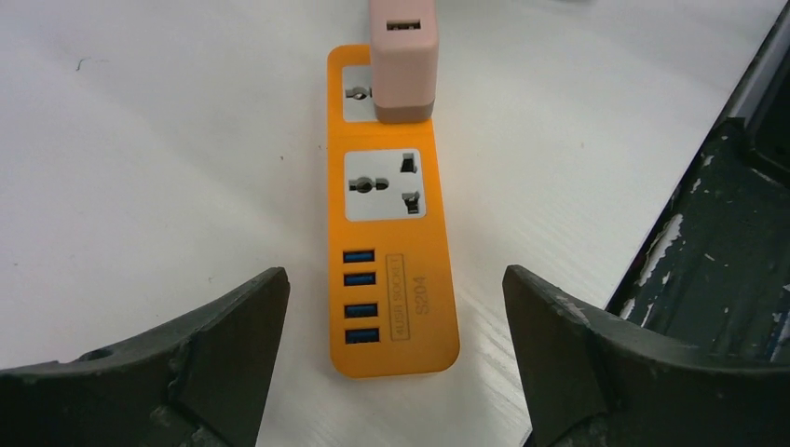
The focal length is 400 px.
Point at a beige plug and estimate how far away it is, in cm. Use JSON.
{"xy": [404, 27], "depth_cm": 14.9}
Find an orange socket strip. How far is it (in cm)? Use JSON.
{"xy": [393, 320], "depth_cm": 15.2}
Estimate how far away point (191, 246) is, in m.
0.19
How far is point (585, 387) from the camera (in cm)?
8.5
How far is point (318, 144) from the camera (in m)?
0.21
